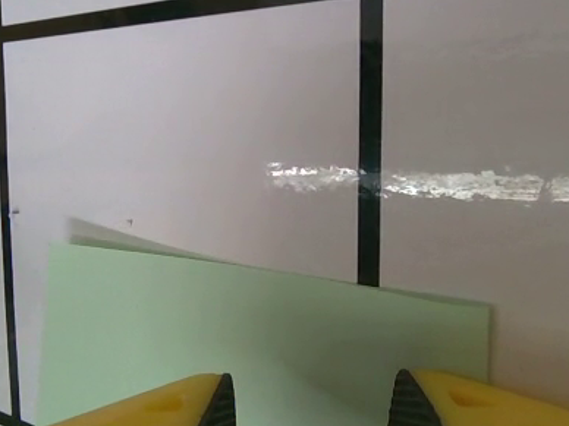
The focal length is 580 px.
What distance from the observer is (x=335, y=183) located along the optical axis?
96 mm

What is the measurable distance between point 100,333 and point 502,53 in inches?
4.03

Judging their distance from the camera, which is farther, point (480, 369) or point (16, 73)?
point (16, 73)

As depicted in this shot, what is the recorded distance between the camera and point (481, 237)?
84mm

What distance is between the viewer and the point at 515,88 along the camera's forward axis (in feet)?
0.26

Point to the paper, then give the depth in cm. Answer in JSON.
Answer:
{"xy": [263, 314], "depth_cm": 10.7}

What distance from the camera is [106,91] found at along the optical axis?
123 mm

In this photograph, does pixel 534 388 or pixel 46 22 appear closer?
pixel 534 388

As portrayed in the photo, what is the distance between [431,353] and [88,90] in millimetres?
89

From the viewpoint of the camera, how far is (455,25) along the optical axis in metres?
0.08

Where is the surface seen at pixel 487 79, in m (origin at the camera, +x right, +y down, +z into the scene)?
(0.029, -0.019, 0.081)

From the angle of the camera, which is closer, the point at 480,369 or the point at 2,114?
the point at 480,369

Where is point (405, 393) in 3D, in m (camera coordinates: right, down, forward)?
(0.019, 0.028, 0.092)

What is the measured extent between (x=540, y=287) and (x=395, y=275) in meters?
0.02

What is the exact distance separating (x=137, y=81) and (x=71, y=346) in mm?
65

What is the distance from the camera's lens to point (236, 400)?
11.3 centimetres

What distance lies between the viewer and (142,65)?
0.382 ft

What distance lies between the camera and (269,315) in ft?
0.35
